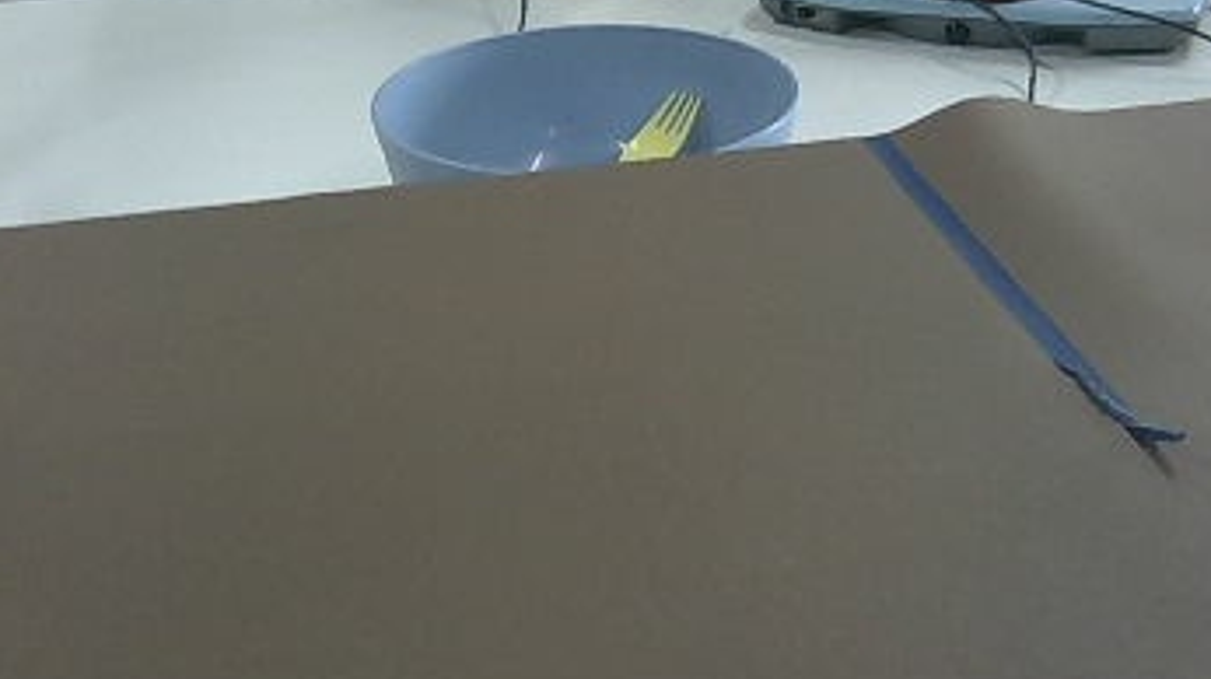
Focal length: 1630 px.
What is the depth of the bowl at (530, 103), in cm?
75.9
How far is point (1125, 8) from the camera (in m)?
1.03
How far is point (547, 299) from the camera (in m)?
0.55
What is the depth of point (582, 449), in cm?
46.6
